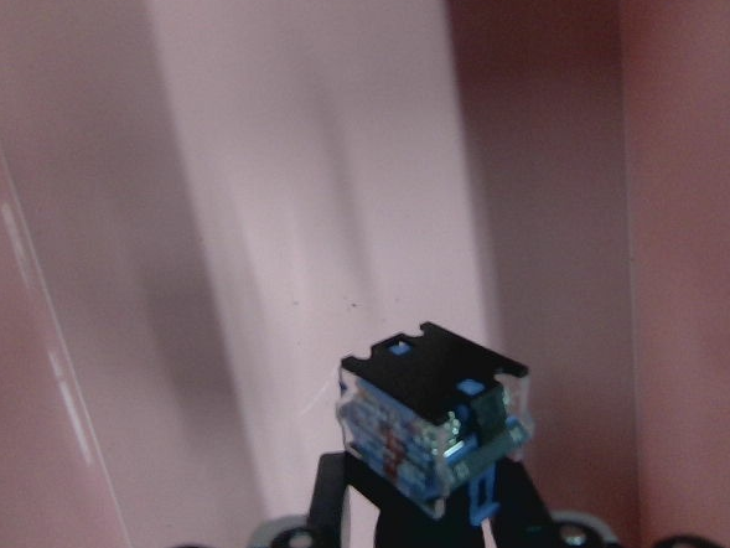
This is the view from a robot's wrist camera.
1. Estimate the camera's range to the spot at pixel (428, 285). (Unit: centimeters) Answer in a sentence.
Measured from the camera, the spot at pixel (428, 285) is 21.5 centimeters away.
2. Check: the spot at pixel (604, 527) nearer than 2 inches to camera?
No.
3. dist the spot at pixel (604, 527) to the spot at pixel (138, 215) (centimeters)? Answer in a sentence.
The spot at pixel (604, 527) and the spot at pixel (138, 215) sit about 17.0 centimeters from each other.
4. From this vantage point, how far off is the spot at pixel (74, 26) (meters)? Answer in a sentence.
From where the picture was taken, the spot at pixel (74, 26) is about 0.186 meters away.
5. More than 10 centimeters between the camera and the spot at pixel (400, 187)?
Yes.
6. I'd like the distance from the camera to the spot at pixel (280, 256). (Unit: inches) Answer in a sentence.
The spot at pixel (280, 256) has a depth from the camera of 8.2 inches.
